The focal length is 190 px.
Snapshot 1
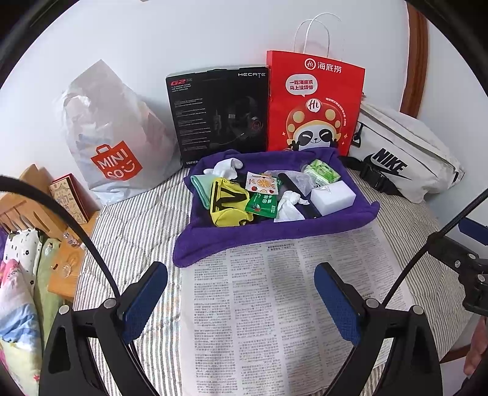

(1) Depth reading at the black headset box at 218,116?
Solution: about 365 millimetres
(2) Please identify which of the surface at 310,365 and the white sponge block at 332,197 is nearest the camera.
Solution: the surface at 310,365
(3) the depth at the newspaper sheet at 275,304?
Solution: about 237 millimetres
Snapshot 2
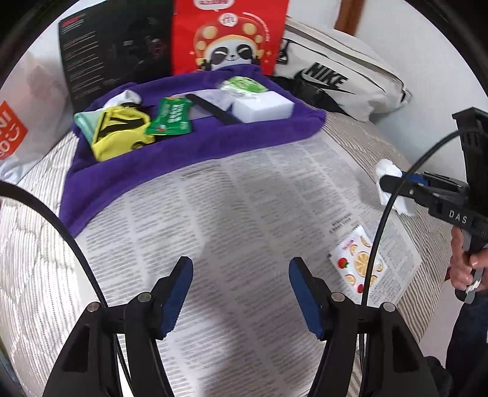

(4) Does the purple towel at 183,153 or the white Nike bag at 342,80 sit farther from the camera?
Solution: the white Nike bag
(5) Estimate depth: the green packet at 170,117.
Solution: about 214 millimetres
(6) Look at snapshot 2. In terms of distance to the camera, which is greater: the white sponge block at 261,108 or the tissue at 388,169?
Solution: the white sponge block
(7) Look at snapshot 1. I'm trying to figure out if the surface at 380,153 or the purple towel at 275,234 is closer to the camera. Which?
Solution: the purple towel at 275,234
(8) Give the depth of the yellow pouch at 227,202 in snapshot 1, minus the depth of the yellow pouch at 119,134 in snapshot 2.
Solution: 175 millimetres
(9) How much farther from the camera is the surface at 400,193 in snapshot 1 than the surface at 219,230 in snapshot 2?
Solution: 203 millimetres
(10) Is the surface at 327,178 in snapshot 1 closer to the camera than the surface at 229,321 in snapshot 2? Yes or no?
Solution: no
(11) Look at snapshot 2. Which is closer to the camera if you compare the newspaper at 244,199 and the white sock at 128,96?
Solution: the newspaper
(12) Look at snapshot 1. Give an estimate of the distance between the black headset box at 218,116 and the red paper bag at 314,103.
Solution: about 218 millimetres
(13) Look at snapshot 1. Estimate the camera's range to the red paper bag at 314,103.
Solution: about 348 millimetres
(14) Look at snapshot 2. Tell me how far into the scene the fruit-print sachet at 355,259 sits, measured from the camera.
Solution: about 163 millimetres
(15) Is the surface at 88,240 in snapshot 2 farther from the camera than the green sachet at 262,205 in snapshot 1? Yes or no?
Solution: no
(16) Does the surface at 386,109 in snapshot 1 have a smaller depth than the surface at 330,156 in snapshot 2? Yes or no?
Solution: no
